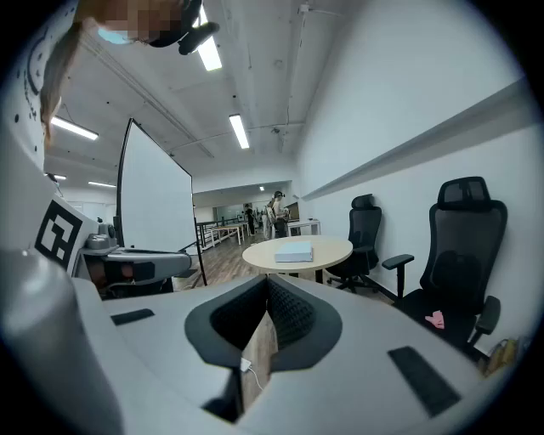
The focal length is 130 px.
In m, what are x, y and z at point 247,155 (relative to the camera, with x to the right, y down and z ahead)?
(-0.738, -2.082, 4.275)

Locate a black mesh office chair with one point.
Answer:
[459, 254]

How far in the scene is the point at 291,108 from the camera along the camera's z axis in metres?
2.12

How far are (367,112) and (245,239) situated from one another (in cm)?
566.0

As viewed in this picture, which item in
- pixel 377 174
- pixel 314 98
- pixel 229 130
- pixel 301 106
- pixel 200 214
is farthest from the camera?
pixel 200 214

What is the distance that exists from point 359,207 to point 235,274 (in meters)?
2.32

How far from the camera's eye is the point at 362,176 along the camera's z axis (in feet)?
4.37

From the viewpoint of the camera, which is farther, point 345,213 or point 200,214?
point 200,214

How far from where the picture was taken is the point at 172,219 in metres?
1.06

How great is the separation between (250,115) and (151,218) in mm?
2893

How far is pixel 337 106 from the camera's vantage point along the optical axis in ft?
4.21

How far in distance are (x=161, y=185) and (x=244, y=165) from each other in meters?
3.66

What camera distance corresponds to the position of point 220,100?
2.03 m

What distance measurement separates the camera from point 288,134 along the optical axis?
121.45 inches

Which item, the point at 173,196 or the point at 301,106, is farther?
the point at 301,106

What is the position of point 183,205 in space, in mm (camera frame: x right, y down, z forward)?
(-974, -101, 1310)

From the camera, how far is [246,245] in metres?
4.51

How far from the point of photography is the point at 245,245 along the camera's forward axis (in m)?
4.55
